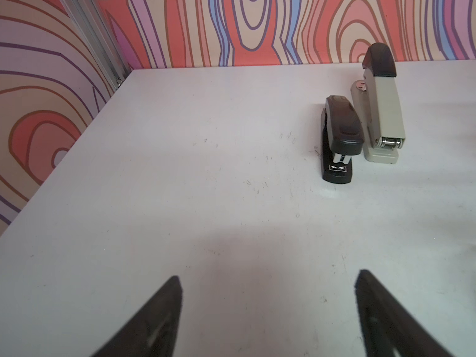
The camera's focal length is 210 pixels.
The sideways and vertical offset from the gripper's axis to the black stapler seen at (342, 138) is 72 mm to the right and 28 mm up.
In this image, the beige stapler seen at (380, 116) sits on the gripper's right.
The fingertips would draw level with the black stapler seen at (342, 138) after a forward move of 114 mm.
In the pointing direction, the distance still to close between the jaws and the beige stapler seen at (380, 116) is 154 mm.
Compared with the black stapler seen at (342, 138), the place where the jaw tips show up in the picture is lower.
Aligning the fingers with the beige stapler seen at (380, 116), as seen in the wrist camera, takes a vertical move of 37 mm up.
